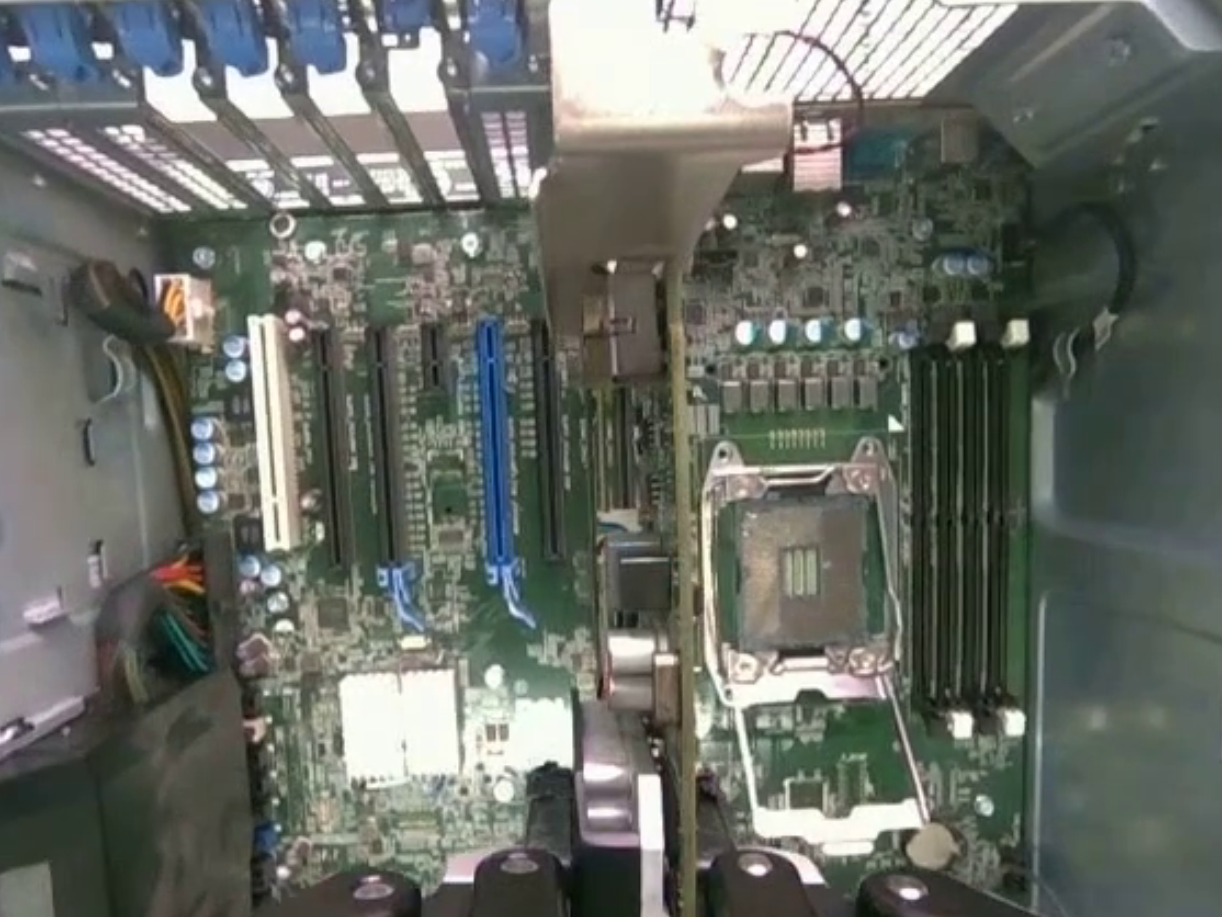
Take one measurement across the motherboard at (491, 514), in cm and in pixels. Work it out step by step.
True size ≈ 31.7 cm
Opposite edges: (204, 516), (1022, 511)
Size in the image = √((1022 - 204)² + (516 - 511)²) = 818 px
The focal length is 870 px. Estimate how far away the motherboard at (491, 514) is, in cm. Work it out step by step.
Distance = focal length × true size / size in the image = 870 × 31.7 / 818 = 33.7 cm
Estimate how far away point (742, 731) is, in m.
0.34
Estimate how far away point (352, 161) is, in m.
0.27
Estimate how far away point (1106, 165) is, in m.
0.27
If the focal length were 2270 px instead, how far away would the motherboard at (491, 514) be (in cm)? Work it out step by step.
Distance = focal length × true size / size in the image = 2270 × 31.7 / 818 = 88.0 cm
